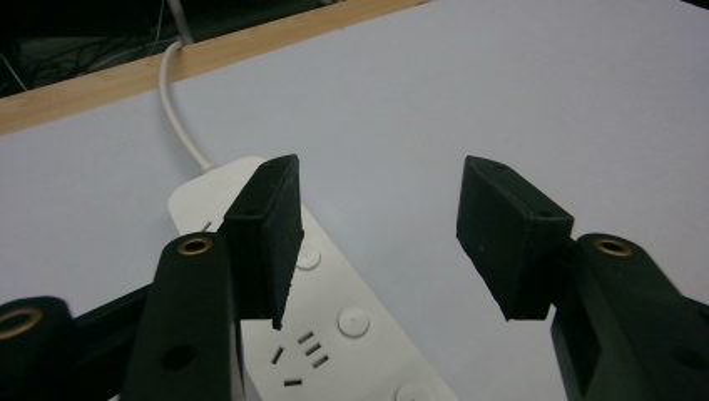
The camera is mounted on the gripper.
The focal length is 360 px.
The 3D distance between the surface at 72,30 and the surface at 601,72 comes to 1986 mm.
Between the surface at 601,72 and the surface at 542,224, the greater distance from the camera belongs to the surface at 601,72.
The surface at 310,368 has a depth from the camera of 158 mm.
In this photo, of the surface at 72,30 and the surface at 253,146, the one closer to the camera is the surface at 253,146.
